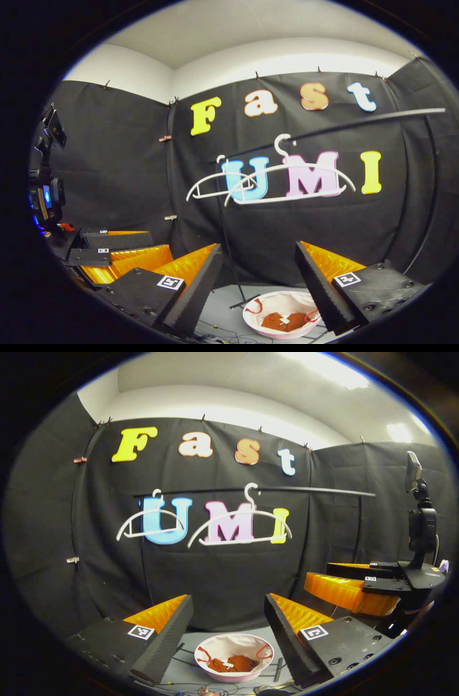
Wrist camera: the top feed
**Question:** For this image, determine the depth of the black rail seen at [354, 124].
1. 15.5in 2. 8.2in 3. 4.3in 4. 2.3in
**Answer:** 2

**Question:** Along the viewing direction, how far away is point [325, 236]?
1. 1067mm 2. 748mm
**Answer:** 2

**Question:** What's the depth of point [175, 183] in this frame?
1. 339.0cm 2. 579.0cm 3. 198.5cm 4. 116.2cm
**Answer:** 4

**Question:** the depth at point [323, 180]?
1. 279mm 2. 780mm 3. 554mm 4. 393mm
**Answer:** 2

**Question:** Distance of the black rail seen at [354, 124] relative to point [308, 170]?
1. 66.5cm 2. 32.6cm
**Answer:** 1

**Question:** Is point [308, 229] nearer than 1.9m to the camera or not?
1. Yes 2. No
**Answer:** 1

